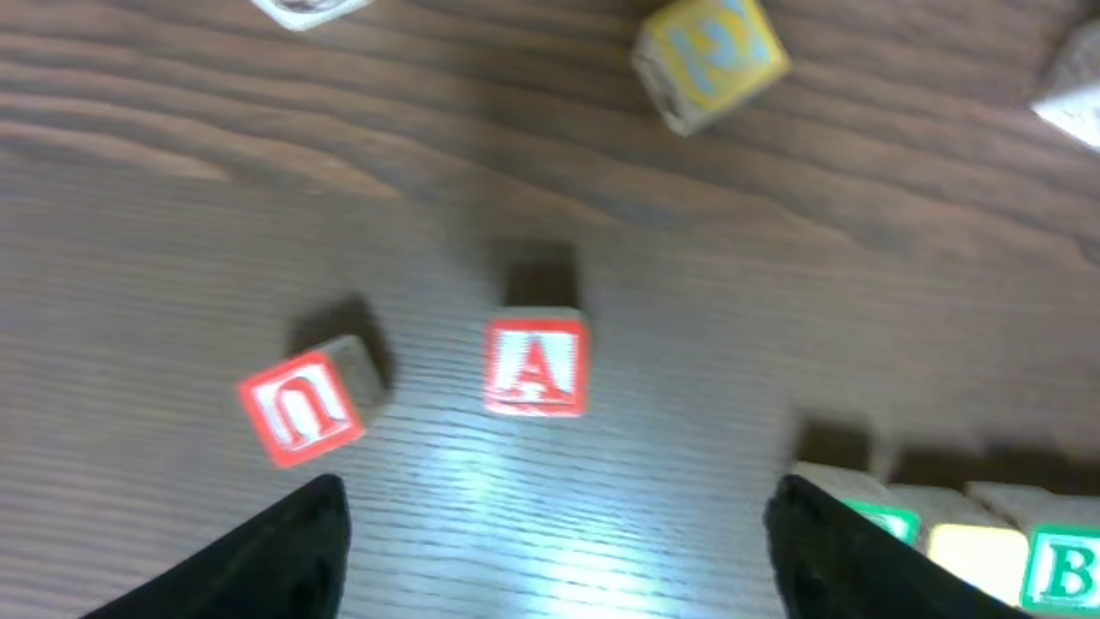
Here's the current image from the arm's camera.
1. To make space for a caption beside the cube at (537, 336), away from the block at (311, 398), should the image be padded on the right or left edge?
right
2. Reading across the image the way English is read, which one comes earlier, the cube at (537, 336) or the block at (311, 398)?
the block
